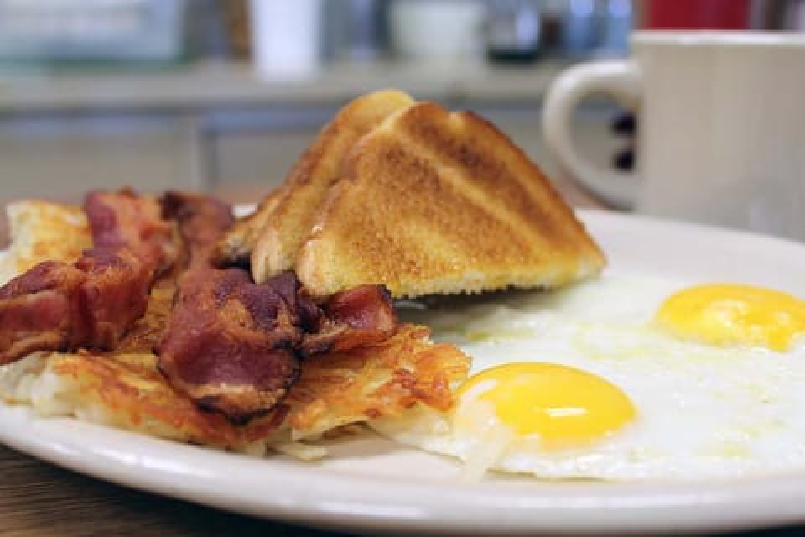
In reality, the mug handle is forty-two millimetres wide.
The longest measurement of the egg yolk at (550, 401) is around forty-six millimetres.
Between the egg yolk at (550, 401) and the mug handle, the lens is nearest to the egg yolk.
